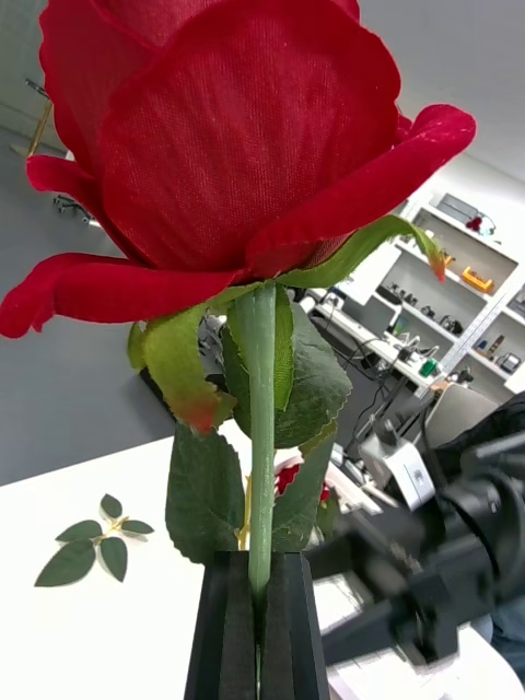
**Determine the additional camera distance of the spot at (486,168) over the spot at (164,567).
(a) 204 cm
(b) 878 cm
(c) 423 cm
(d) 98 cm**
(c)

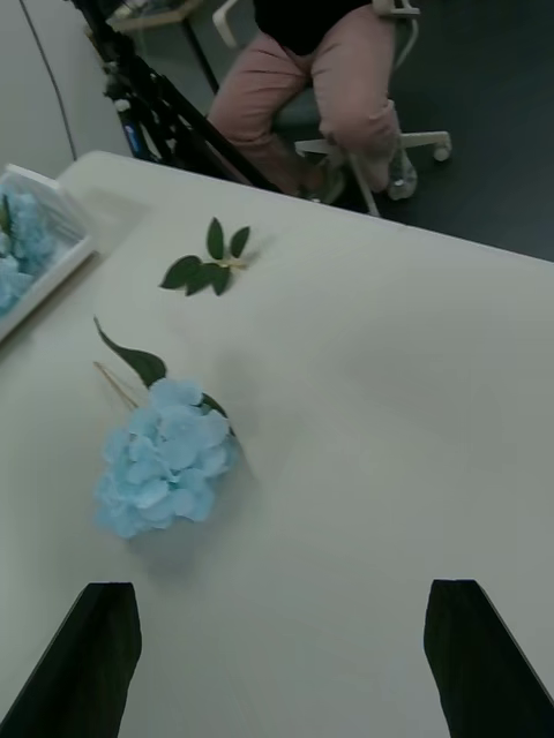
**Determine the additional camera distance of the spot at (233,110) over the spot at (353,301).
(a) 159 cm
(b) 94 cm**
(b)

